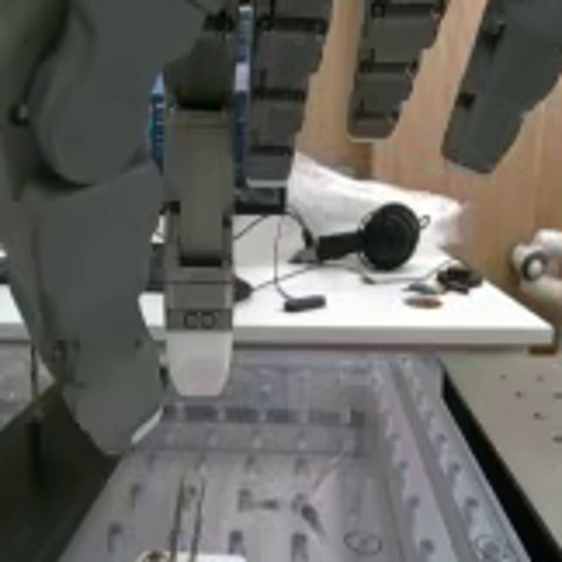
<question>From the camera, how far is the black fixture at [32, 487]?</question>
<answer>20.1 cm.</answer>
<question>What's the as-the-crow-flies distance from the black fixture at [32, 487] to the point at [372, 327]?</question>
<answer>49.2 cm.</answer>
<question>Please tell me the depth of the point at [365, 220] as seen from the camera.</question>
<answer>93.8 cm.</answer>
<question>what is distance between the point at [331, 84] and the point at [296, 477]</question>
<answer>245.4 cm.</answer>
